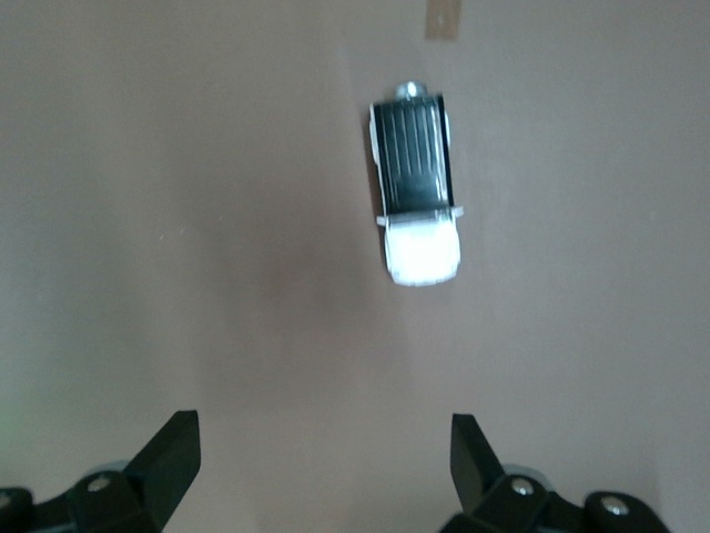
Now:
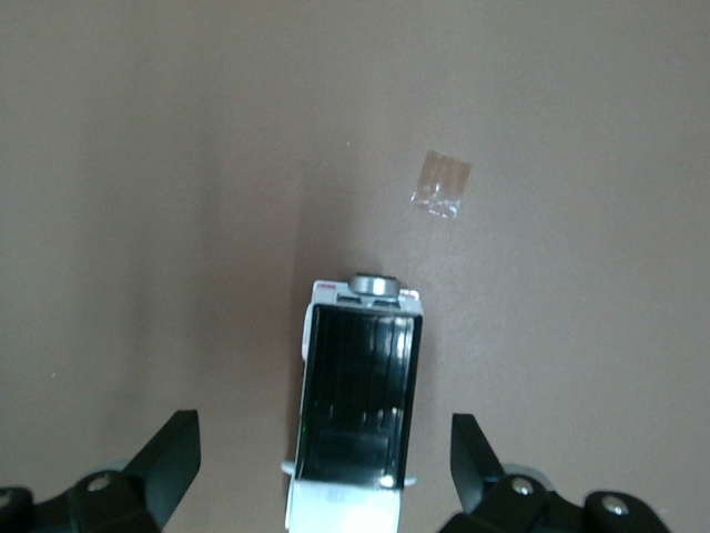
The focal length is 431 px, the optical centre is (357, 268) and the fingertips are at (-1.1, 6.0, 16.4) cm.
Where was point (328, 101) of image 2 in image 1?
out of view
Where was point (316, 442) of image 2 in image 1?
[394, 189]
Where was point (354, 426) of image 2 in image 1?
[416, 177]
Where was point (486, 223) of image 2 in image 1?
[481, 37]
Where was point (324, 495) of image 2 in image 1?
[407, 231]
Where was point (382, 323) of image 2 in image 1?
[418, 107]
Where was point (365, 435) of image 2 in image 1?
[423, 178]
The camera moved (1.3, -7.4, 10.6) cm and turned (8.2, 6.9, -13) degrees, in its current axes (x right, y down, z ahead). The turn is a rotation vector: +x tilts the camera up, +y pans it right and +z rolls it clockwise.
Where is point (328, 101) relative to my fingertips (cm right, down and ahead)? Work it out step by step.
Same point in image 1: out of view, so can't triangulate
Depth ≈ 21.0 cm
Right of the camera = (x - centre x) · depth / focal length = (328 - 357) · 21.0 / 431 = -1.4 cm
Down from the camera = (y - centre y) · depth / focal length = (101 - 268) · 21.0 / 431 = -8.1 cm
Offset = (right, down, depth) - fingertips = (-1.4, -8.1, 21.0) - (-1.1, 6.0, 16.4) = (-0.3, -14.1, 4.6) cm
If I closed now, would that point be between the fingertips? no
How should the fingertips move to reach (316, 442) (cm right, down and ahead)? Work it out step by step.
Same point in image 1: (394, 189)
Lens distortion: small
Without the rotation = (394, 189) rotated by (-8.2, -6.9, 13) degrees = (352, 256)
Shift in y = 256 - 442 = -186 px
Pixels from centre = 256 - 268 = -12 px
Depth = (focal length · move down - pixels from centre · move ahead) / shift = (431 · (-7.4) - (-12) · 10.6) / (-186) = (-3189.4 - (-127.2)) / (-186) = -3062.2 / (-186) = 16.5 cm
Right of the camera = (x - centre x) · depth / focal length = (316 - 357) · 16.5 / 431 = -1.6 cm
Down from the camera = (y - centre y) · depth / focal length = (442 - 268) · 16.5 / 431 = 6.7 cm
Offset = (right, down, depth) - fingertips = (-1.6, 6.7, 16.5) - (-1.1, 6.0, 16.4) = (-0.5, 0.7, 0.1) cm
If I closed now, would that point be between the fingertips? yes
